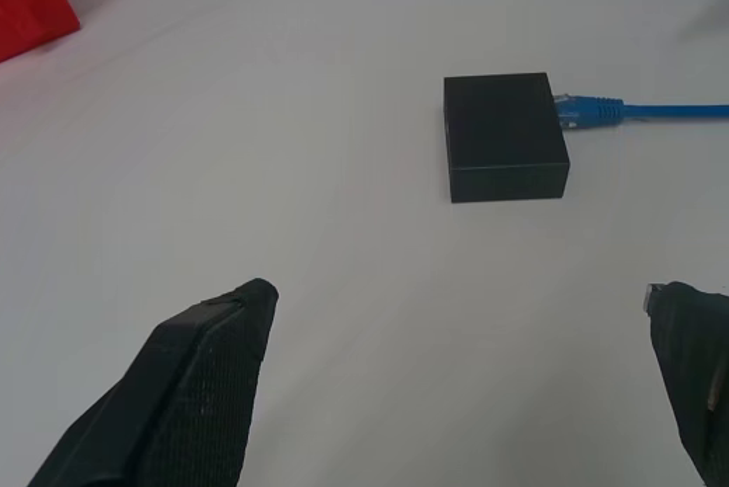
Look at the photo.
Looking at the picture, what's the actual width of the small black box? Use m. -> 0.04
